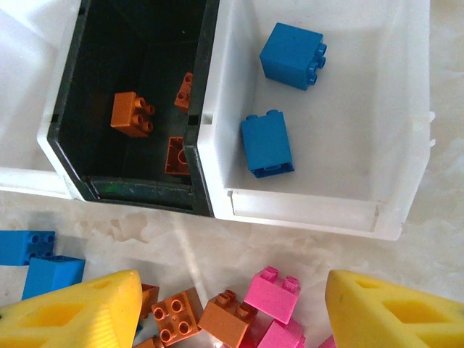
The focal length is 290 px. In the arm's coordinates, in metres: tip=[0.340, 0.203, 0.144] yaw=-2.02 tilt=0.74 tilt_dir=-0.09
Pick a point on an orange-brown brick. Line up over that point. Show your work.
Orange-brown brick: pixel (228, 318)
Where the gripper would land: (286, 262)
Gap right in the image ≈ -0.036 m
Gap up in the image ≈ -0.035 m
Image right, in the arm's axes = (cos(yaw), sin(yaw)) = (cos(-2.02), sin(-2.02)) = (-0.434, -0.901)
Image up, in the arm's axes = (-sin(yaw), cos(yaw)) = (0.901, -0.434)
Move = gap right × image right + gap up × image up = -0.036 × (-0.434, -0.901) + (-0.035) × (0.901, -0.434) = (-0.016, 0.048) m
Target = tip + move = (0.340, 0.203) + (-0.016, 0.048) = (0.324, 0.251) m
Length of the move = √((-0.016)² + 0.048²) = 0.051 m
Already lined up (within 0.02 m)? 0.051 ≥ 0.02, so no
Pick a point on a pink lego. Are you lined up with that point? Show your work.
Pink lego: pixel (272, 295)
Where the gripper would land: (286, 262)
Gap right in the image ≈ -0.005 m
Gap up in the image ≈ -0.019 m
Image right, in the arm's axes = (cos(yaw), sin(yaw)) = (cos(-2.02), sin(-2.02)) = (-0.434, -0.901)
Image up, in the arm's axes = (-sin(yaw), cos(yaw)) = (0.901, -0.434)
Move = gap right × image right + gap up × image up = -0.005 × (-0.434, -0.901) + (-0.019) × (0.901, -0.434) = (-0.015, 0.013) m
Target = tip + move = (0.340, 0.203) + (-0.015, 0.013) = (0.325, 0.216) m
Length of the move = √((-0.015)² + 0.013²) = 0.01985 m
Lined up (within 0.02 m)? 0.01985 < 0.02, so yes
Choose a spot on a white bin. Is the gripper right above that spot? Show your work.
White bin: pixel (358, 127)
Where the gripper would land: (286, 262)
Gap right in the image ≈ 0.061 m
Gap up in the image ≈ 0.102 m
Image right, in the arm's axes = (cos(yaw), sin(yaw)) = (cos(-2.02), sin(-2.02)) = (-0.434, -0.901)
Image up, in the arm's axes = (-sin(yaw), cos(yaw)) = (0.901, -0.434)
Move = gap right × image right + gap up × image up = 0.061 × (-0.434, -0.901) + 0.102 × (0.901, -0.434) = (0.065, -0.099) m
Target = tip + move = (0.340, 0.203) + (0.065, -0.099) = (0.405, 0.104) m
Length of the move = √(0.065² + (-0.099)²) = 0.118 m
Lined up (within 0.02 m)? 0.118 ≥ 0.02, so no
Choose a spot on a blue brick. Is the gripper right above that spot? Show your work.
Blue brick: pixel (292, 57)
Where the gripper would land: (286, 262)
Gap right in the image ≈ 0.017 m
Gap up in the image ≈ 0.149 m
Image right, in the arm's axes = (cos(yaw), sin(yaw)) = (cos(-2.02), sin(-2.02)) = (-0.434, -0.901)
Image up, in the arm's axes = (-sin(yaw), cos(yaw)) = (0.901, -0.434)
Move = gap right × image right + gap up × image up = 0.017 × (-0.434, -0.901) + 0.149 × (0.901, -0.434) = (0.127, -0.080) m
Target = tip + move = (0.340, 0.203) + (0.127, -0.080) = (0.467, 0.123) m
Length of the move = √(0.127² + (-0.080)²) = 0.150 m
Lined up (within 0.02 m)? 0.150 ≥ 0.02, so no
